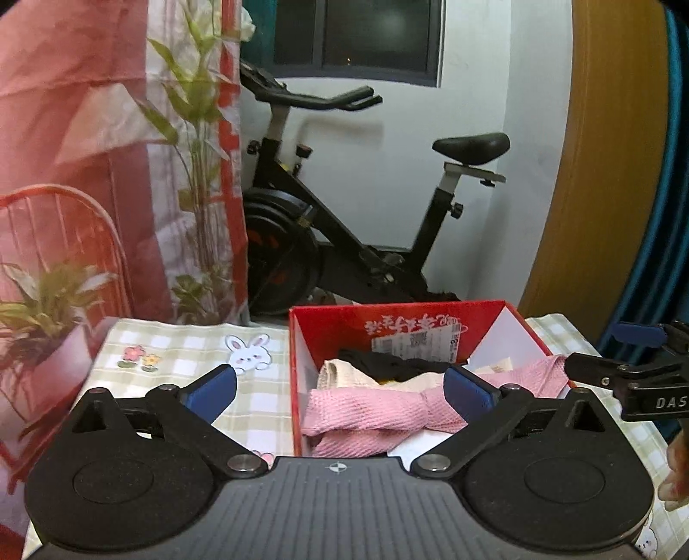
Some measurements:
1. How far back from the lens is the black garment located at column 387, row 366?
15.5 inches
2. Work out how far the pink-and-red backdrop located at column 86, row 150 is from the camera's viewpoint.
14.3 inches
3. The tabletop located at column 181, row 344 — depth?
19.5 inches
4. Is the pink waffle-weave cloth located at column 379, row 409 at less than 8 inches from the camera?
no
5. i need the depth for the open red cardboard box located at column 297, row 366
12.4 inches
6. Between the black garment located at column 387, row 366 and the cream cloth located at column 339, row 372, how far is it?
3.9 inches
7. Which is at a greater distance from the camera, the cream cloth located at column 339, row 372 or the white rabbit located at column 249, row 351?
the white rabbit
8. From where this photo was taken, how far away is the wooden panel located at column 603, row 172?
20.8 inches
